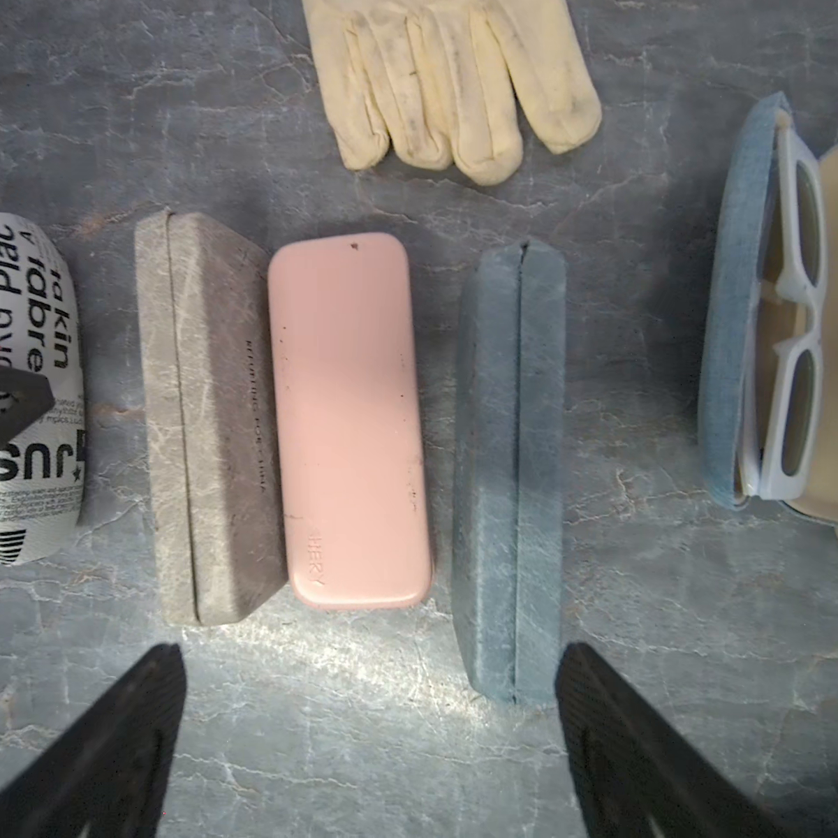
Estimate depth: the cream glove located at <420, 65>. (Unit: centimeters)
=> Approximately 24.4 centimeters.
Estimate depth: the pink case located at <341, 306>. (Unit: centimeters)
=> Approximately 22.2 centimeters.
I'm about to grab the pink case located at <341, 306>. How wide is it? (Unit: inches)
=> I'd put it at 2.6 inches.
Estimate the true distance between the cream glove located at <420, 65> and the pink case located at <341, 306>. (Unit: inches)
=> The distance is about 5.1 inches.
